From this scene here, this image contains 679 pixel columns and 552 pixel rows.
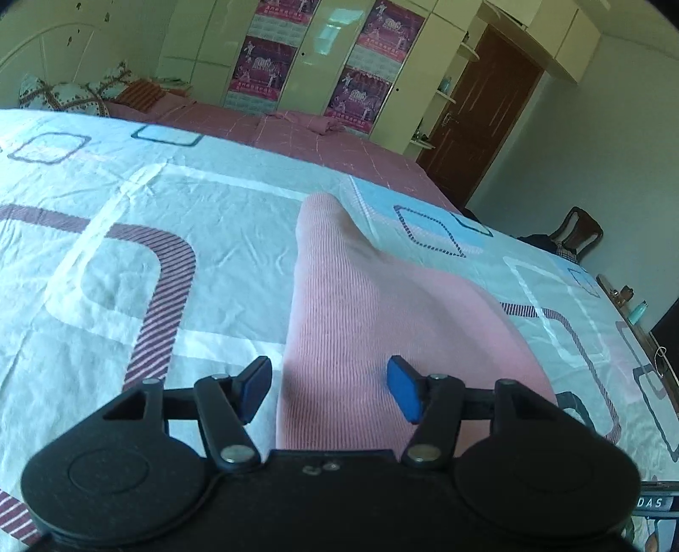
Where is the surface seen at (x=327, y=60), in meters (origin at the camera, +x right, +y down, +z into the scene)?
(-0.033, -1.630, 1.833)

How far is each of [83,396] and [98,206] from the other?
19.4 cm

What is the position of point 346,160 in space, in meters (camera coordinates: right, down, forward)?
(0.066, -0.582, 1.354)

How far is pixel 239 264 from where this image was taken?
25.1cm

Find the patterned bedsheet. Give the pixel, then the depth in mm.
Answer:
(127,238), 219 mm

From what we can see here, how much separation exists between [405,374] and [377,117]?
8.133ft

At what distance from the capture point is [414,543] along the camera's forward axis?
37 mm

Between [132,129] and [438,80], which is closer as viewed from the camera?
[132,129]

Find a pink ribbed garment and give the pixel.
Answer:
(382, 323)

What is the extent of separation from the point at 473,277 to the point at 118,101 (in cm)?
154.1

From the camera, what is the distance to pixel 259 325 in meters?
0.214

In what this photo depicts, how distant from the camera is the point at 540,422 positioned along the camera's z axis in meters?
0.062

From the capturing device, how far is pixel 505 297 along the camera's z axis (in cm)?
40.2

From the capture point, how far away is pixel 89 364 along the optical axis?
0.452ft

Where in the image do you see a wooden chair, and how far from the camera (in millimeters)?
(582,232), 1868 millimeters

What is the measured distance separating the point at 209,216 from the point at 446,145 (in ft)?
10.371

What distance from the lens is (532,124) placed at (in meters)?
2.503

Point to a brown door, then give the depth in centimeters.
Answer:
(480, 115), 260.8 centimeters

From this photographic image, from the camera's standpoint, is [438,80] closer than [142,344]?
No

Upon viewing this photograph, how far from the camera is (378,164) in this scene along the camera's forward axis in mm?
1494

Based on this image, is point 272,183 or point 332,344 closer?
point 332,344

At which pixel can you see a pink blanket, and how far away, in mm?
(297,136), 1359 mm
